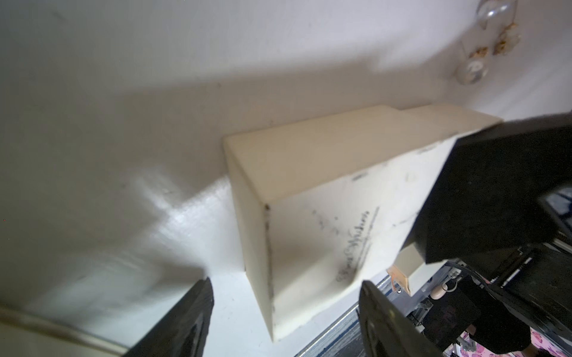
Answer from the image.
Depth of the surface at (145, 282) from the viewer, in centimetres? 8.0 centimetres.
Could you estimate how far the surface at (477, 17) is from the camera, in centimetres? 9.3 centimetres.
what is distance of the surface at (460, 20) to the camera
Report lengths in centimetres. 8.7 centimetres.
